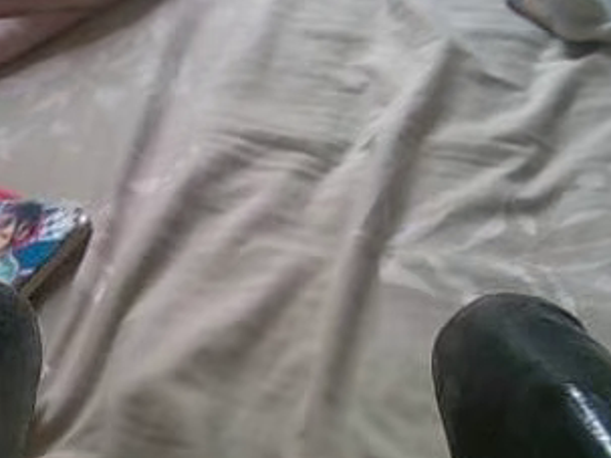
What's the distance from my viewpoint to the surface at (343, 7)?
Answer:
72.6 centimeters
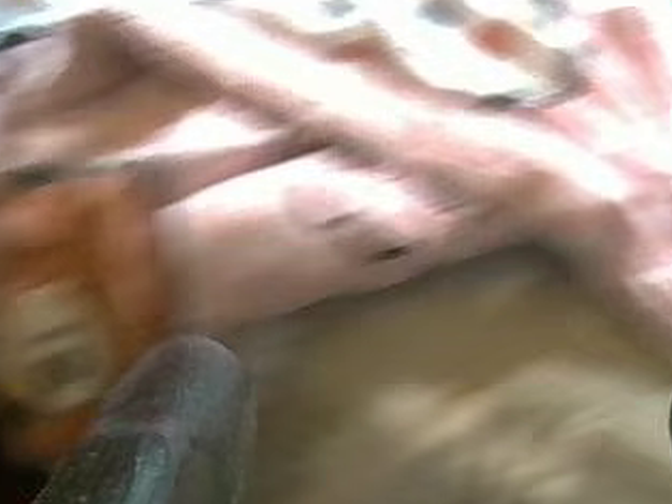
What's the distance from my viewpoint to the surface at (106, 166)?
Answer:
39.7 centimeters
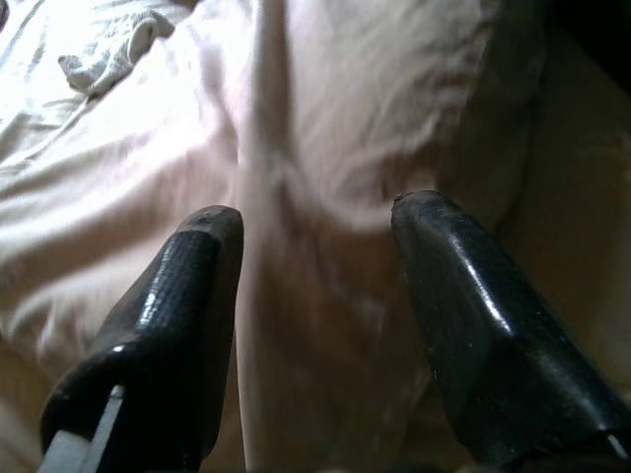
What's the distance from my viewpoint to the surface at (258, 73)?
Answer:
26.6 centimeters
